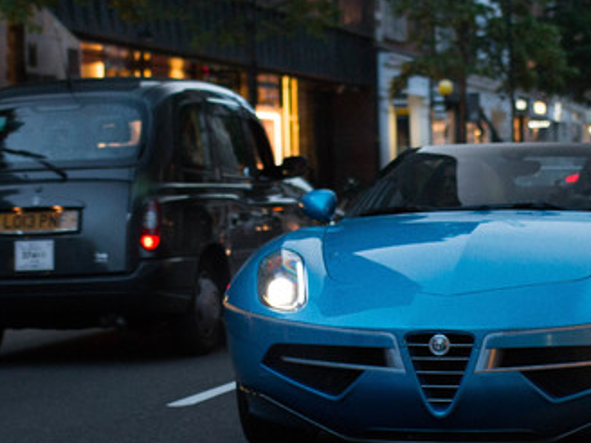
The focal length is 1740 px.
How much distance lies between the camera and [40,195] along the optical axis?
10.6m

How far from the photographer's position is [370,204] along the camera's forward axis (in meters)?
7.63

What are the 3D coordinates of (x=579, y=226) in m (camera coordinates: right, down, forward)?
(1.10, 0.02, 6.71)

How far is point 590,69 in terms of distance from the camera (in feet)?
214

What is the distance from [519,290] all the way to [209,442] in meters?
1.73

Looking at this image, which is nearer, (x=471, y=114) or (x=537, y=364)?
(x=537, y=364)

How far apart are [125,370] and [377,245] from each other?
13.2 ft

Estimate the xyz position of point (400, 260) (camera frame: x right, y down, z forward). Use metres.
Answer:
(0.39, 0.14, 6.35)

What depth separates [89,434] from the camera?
24.7 ft

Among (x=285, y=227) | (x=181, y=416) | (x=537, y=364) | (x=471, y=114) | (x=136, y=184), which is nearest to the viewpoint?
(x=537, y=364)

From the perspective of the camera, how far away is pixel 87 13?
3136cm

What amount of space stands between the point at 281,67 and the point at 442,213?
34768 mm

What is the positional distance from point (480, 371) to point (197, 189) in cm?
554

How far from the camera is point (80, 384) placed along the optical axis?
963cm

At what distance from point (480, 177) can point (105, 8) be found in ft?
82.7

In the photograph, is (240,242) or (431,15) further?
(431,15)

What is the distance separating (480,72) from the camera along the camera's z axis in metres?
47.5

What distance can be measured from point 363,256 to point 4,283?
4.50 m

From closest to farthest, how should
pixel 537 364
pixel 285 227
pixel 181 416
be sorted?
1. pixel 537 364
2. pixel 181 416
3. pixel 285 227

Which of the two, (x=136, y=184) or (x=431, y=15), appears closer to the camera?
(x=136, y=184)

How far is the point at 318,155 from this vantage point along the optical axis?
47859 mm

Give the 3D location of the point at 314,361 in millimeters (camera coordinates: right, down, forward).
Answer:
(67, 491, 6098)

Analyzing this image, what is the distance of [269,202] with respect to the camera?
12.7m
